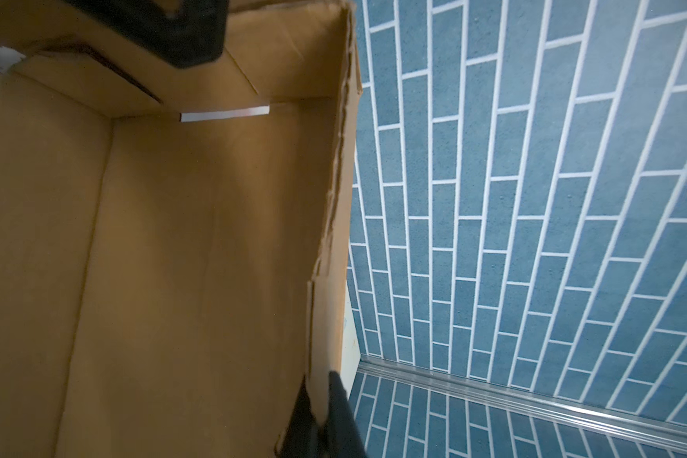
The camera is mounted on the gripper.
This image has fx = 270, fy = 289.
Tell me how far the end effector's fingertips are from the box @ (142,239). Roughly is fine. Distance is 5 inches.
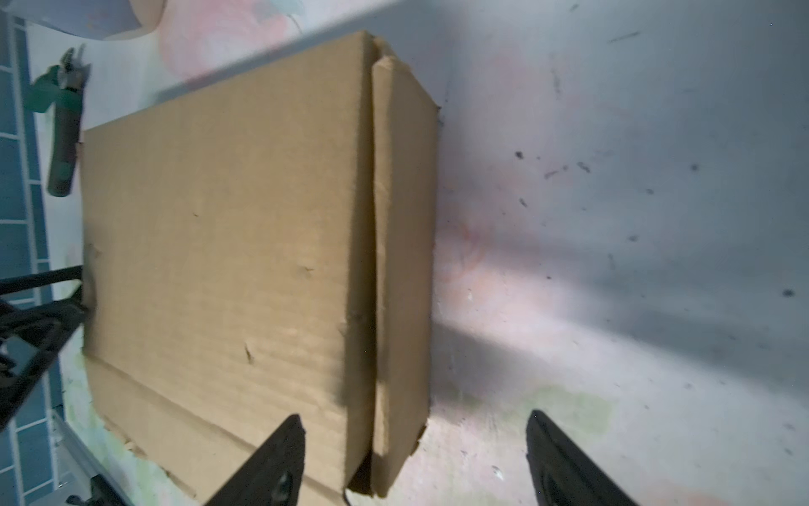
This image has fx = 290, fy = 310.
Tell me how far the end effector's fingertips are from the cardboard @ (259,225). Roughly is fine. Distance is 4 inches.
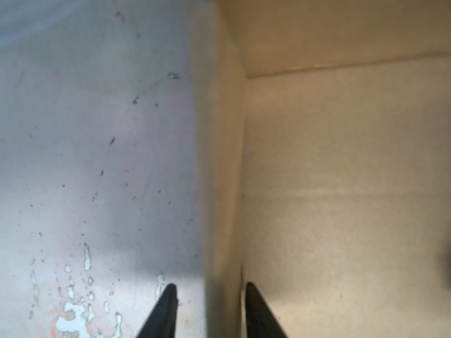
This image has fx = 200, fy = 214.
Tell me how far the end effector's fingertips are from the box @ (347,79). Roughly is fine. Distance is 4 inches.
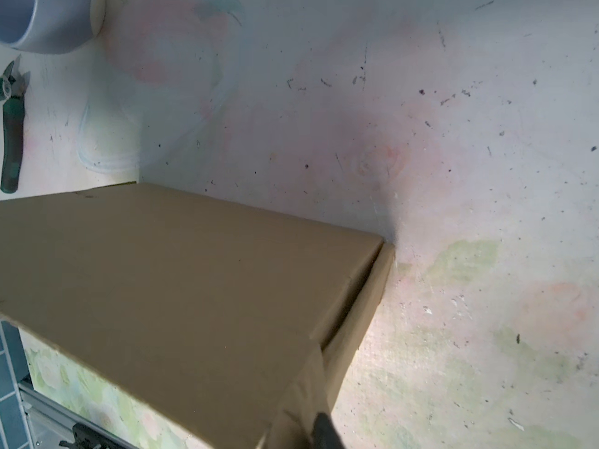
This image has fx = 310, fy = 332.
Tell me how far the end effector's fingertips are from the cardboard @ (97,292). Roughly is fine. Distance is 3 inches.
